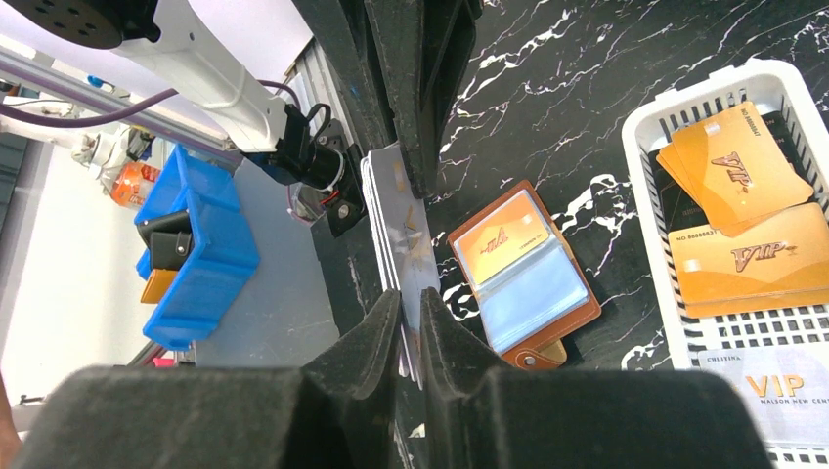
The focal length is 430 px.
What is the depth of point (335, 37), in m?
0.145
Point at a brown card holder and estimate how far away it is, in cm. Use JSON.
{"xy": [543, 347], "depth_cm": 34.7}
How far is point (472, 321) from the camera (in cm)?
42.2
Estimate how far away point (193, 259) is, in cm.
63.6
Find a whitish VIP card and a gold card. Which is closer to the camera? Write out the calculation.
Whitish VIP card: at (778, 375), depth: about 25.9 cm
Gold card: at (510, 232), depth: about 40.6 cm
Depths: 25.9 < 40.6
Answer: whitish VIP card
